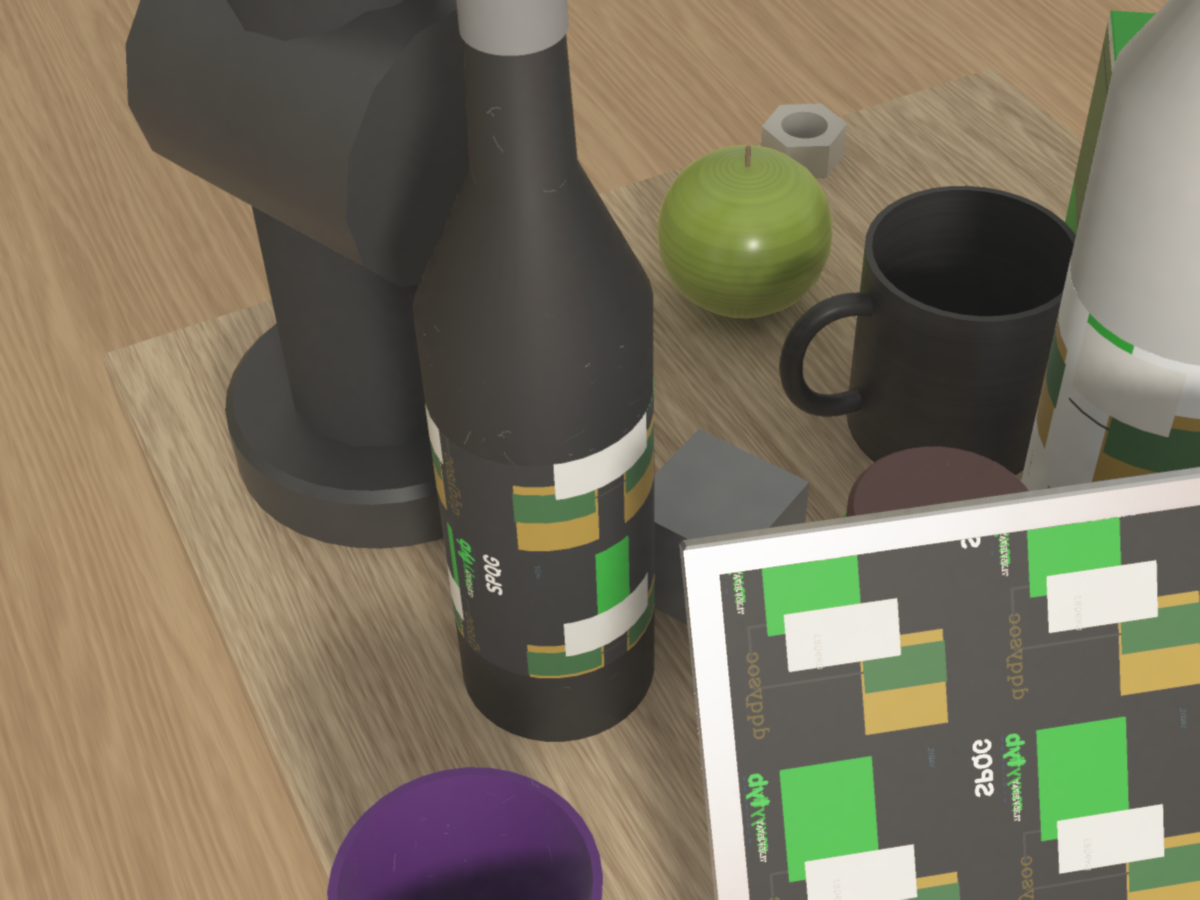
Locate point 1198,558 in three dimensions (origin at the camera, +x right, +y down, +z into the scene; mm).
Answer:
(173, 31, 484)

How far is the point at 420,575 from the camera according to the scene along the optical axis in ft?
2.28

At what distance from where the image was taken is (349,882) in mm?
512

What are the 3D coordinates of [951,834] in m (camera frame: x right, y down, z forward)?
(0.104, 0.114, 0.495)

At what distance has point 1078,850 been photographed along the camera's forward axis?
502 millimetres

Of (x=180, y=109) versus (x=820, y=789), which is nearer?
(x=820, y=789)

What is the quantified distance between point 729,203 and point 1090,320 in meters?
0.23

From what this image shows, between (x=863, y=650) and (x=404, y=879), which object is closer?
(x=863, y=650)

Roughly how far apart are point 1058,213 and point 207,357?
0.43 meters

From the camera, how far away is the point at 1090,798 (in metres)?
0.50

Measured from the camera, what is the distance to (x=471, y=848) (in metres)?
0.55

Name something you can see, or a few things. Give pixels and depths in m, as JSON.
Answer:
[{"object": "nut", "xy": [807, 136], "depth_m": 0.898}]

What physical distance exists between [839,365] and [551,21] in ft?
1.19

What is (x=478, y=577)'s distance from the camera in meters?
0.58

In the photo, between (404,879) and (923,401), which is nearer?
(404,879)

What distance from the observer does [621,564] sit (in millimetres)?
577

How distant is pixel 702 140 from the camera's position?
2.06 m

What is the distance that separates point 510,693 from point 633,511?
9.8 centimetres
